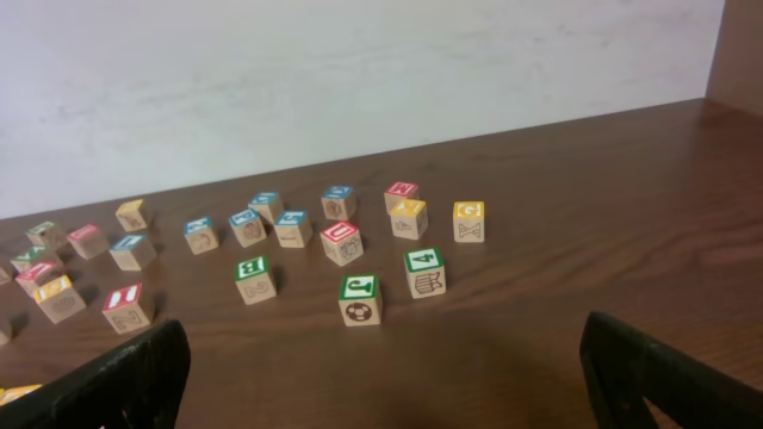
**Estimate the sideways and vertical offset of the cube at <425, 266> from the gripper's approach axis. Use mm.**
right by 38mm, down by 104mm

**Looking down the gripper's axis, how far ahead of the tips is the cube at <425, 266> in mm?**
204mm

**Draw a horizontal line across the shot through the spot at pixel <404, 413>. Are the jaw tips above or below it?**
above

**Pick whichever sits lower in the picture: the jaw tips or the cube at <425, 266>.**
the jaw tips

